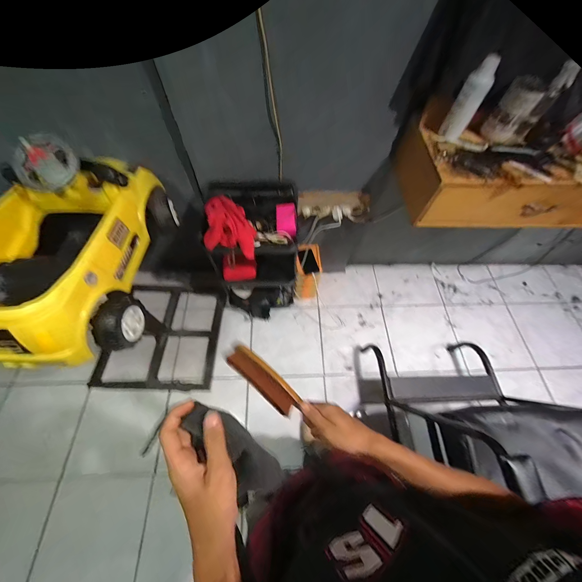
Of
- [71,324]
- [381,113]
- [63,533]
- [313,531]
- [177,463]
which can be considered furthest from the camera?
[63,533]

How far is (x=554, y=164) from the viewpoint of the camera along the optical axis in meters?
0.705

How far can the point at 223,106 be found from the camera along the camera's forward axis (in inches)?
30.27

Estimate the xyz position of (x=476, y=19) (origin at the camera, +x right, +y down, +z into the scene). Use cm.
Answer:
(43.6, -63.7, 57.4)

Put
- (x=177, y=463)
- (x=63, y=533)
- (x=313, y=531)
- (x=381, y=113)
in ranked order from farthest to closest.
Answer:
(x=63, y=533), (x=381, y=113), (x=313, y=531), (x=177, y=463)

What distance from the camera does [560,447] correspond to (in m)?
0.661

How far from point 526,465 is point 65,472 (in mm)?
1684

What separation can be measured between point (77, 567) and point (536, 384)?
2.297 meters

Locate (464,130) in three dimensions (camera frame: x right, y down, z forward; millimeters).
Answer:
(519, -481, 730)

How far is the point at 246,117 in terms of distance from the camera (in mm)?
793

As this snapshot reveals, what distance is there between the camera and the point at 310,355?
4.443ft

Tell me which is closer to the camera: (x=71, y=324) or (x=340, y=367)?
(x=71, y=324)

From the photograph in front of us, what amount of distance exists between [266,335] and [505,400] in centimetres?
110.6

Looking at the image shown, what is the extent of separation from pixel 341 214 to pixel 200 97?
0.622 meters

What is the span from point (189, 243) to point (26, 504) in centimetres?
134.8

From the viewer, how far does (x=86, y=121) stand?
811mm

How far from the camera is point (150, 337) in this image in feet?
4.394

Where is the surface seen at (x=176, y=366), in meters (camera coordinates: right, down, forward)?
(-0.611, 0.402, 1.303)

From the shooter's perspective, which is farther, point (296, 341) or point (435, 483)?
point (296, 341)

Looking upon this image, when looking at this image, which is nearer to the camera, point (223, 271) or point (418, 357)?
point (223, 271)

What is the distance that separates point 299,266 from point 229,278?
1.168 ft

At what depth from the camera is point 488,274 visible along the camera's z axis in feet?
5.128

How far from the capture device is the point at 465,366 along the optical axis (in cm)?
130.2
